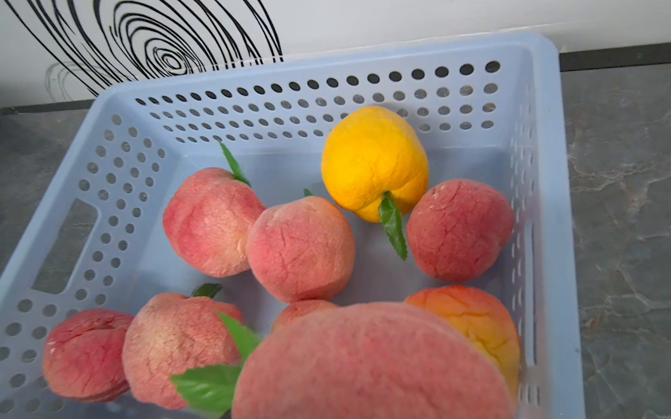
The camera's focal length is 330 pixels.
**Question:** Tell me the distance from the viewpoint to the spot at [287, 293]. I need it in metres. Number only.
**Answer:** 0.201

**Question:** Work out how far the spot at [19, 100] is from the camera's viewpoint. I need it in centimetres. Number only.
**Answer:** 57.4

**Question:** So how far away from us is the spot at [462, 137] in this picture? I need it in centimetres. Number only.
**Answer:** 24.4

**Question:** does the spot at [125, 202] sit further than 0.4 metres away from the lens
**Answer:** no

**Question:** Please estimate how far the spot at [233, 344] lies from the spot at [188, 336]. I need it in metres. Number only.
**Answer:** 0.026

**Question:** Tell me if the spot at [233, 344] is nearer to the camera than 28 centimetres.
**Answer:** yes

